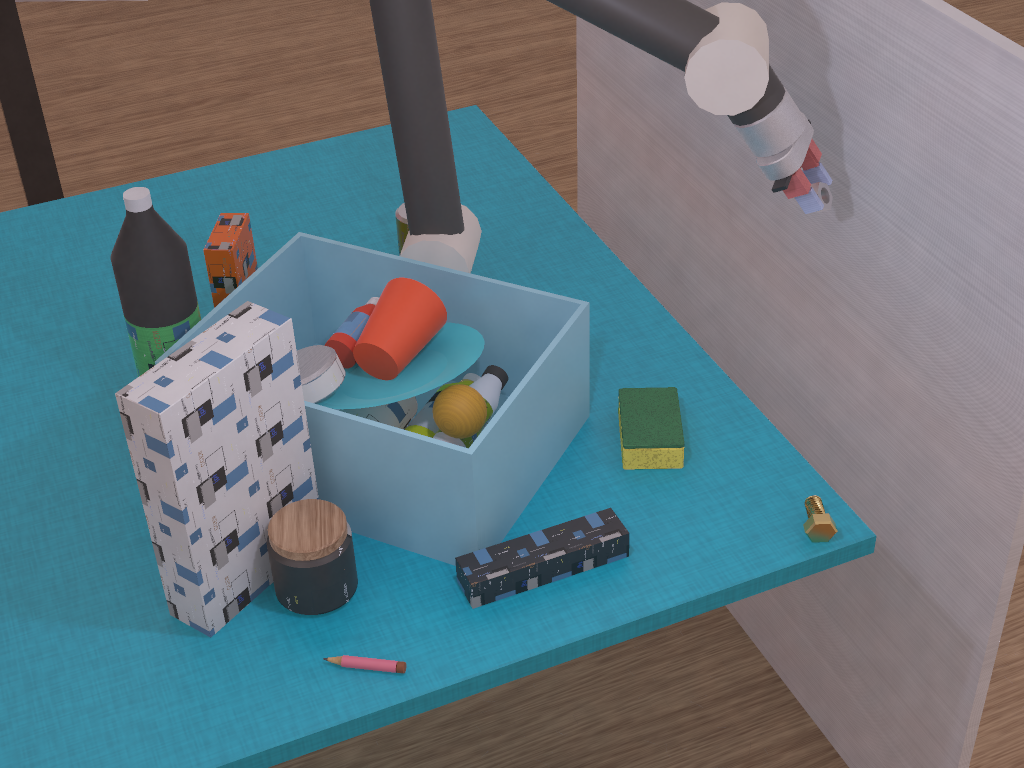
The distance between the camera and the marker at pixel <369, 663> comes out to 1.49 meters.
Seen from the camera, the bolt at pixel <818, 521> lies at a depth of 1.61 meters.
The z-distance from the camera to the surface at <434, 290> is 1.80 meters.
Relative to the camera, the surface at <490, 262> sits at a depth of 2.10 meters.
